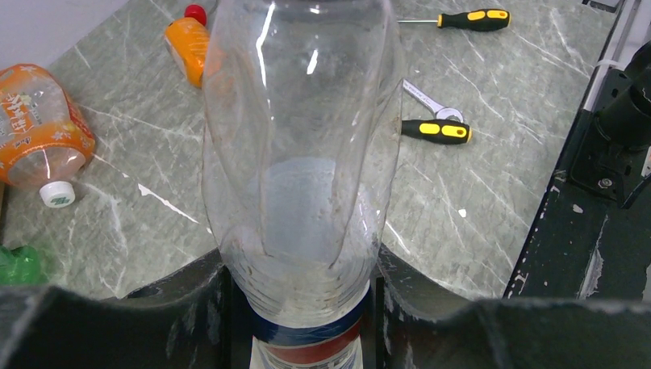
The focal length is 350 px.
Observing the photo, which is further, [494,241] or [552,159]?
[552,159]

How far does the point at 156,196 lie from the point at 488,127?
0.430 m

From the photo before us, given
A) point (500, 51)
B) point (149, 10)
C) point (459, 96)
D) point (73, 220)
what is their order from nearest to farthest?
point (73, 220) < point (459, 96) < point (500, 51) < point (149, 10)

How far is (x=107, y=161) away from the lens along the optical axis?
17.82 inches

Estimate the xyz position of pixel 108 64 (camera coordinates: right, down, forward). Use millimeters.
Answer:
(-332, -184, 529)

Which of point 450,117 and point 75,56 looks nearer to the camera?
point 450,117

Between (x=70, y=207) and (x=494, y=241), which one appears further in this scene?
(x=70, y=207)

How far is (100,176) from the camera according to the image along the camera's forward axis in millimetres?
443

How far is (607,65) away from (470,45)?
0.186 m

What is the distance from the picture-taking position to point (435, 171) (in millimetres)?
427

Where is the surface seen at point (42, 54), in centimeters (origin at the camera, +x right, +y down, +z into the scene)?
(-42.8, -19.6, 52.2)

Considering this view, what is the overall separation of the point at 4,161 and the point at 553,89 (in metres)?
0.684

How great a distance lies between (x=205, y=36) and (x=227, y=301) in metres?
0.472

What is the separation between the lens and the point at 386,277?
0.286ft

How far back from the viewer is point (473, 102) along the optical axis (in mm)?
469

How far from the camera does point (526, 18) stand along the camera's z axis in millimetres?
537

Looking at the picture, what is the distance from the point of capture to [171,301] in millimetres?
66

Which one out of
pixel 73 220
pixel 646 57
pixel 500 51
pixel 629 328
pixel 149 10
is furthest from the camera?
pixel 149 10

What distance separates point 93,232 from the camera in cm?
41.0

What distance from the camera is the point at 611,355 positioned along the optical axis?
0.101 feet

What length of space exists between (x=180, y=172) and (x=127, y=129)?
0.110m

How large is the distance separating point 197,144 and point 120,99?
148 millimetres

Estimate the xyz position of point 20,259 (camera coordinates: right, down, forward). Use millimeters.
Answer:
(-309, 76, 348)
